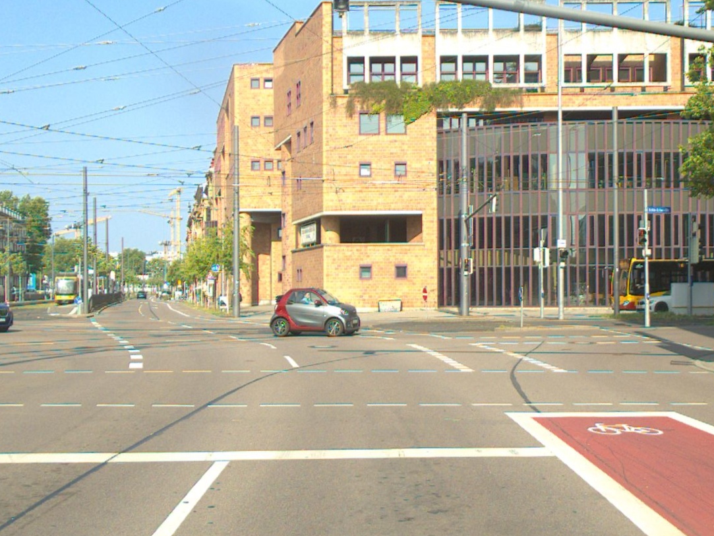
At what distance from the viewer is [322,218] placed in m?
74.2

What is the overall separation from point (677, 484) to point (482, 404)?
5838mm

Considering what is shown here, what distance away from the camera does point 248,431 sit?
36.8ft

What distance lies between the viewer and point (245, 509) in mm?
7330

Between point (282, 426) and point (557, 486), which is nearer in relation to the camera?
point (557, 486)

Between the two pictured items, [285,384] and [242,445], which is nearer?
[242,445]

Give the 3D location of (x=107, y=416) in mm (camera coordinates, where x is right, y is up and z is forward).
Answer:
(-2898, -1647, 12468)

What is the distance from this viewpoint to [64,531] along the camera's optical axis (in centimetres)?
672

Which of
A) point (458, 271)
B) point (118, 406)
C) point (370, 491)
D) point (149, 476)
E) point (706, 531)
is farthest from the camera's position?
point (458, 271)

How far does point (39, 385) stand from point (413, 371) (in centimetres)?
691

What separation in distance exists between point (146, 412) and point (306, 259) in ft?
217

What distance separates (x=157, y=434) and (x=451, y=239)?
6163cm

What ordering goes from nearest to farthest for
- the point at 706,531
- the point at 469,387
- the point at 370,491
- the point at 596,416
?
the point at 706,531
the point at 370,491
the point at 596,416
the point at 469,387

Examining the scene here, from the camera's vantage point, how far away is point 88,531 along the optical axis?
22.0 ft

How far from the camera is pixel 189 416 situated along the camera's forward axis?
12417 mm

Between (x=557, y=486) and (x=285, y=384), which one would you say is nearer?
(x=557, y=486)

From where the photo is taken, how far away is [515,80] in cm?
7322

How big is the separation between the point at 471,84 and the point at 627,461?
211ft

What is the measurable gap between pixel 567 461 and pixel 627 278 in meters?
48.5

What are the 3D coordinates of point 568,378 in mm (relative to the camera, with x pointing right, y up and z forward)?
(3697, -1844, 18467)

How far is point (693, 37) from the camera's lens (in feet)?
58.8

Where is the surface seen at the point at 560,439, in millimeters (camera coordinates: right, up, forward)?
(2073, -1658, 10758)

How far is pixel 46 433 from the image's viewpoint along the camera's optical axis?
10.9 metres
